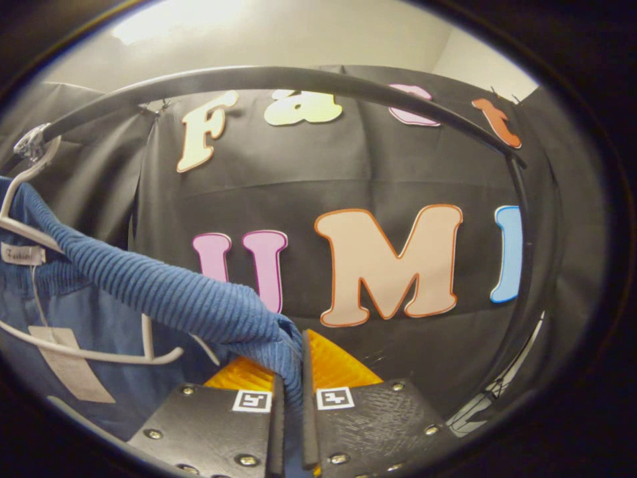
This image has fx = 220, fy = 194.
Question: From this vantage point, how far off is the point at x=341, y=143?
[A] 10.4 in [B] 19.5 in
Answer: [B]

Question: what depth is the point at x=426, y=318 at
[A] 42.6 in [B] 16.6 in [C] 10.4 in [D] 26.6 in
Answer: [B]

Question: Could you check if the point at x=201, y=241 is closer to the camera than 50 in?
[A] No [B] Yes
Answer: [B]

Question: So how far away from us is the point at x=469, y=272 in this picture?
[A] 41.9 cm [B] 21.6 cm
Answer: [A]

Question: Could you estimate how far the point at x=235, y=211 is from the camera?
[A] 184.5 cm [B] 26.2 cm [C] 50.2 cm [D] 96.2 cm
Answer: [C]

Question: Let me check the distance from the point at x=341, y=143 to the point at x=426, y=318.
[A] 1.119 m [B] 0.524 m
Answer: [B]

